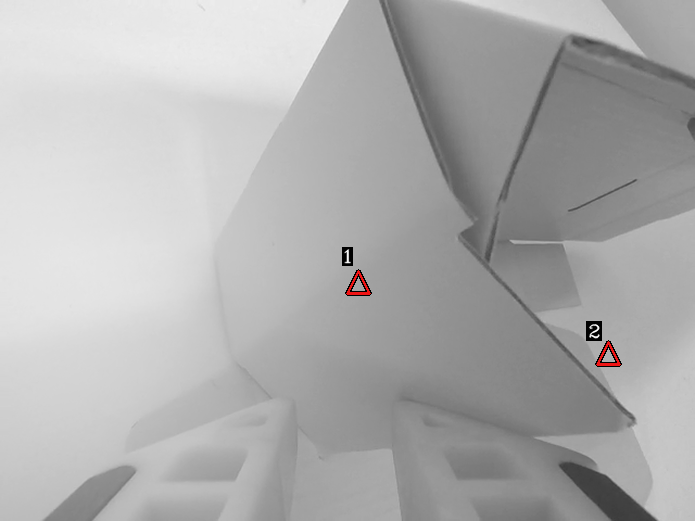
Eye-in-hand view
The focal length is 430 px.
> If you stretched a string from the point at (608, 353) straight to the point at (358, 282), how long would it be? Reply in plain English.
The segment joining the point at (608, 353) and the point at (358, 282) has a length of 204 millimetres.
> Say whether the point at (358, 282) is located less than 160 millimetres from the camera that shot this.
Yes
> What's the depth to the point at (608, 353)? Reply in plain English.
Relative to the camera, the point at (608, 353) sits at a depth of 224 millimetres.
